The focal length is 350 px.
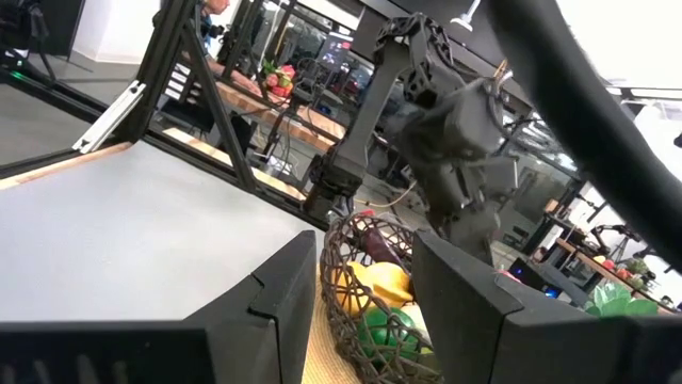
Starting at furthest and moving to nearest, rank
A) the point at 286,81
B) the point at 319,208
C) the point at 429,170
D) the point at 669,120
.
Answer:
1. the point at 669,120
2. the point at 286,81
3. the point at 319,208
4. the point at 429,170

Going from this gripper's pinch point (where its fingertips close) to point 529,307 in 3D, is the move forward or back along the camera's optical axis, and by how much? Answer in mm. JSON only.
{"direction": "back", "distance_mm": 49}

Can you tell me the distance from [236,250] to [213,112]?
25.7 centimetres

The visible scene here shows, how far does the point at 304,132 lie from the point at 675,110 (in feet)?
16.997

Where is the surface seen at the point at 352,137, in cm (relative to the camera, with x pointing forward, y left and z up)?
(62.8, -2.5, 9.3)

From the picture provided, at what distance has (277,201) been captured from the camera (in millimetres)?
649

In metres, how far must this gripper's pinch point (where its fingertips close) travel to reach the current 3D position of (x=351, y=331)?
0.251

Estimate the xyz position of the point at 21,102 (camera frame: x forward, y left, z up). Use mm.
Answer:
(536, 495, 133)

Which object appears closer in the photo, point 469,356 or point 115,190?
point 469,356

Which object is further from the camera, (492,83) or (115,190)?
(115,190)

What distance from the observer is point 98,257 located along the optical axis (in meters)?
0.340

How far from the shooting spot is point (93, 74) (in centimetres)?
309.7

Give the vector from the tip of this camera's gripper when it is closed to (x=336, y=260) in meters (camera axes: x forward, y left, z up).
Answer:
(0.257, 0.013, -0.058)

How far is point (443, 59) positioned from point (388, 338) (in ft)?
1.282

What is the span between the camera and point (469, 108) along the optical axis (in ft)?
1.119

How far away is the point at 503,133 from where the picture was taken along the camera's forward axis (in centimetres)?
35.7

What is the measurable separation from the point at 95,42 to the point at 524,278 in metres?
4.680

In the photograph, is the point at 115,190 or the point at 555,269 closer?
the point at 115,190

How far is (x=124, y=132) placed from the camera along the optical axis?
58.2cm

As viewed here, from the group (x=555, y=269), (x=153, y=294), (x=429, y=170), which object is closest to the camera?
(x=153, y=294)

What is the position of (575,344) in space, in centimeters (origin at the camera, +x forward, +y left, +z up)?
(4.3, -3.0, -2.0)

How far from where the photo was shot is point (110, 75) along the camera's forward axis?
129.52 inches

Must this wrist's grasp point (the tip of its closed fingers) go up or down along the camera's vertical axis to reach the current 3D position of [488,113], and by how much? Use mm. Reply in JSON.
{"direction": "up", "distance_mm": 94}

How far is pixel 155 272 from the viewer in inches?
14.19

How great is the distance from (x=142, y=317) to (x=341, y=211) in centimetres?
41.1

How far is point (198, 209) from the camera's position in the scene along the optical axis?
1.673ft

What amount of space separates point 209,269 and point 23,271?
0.166 m
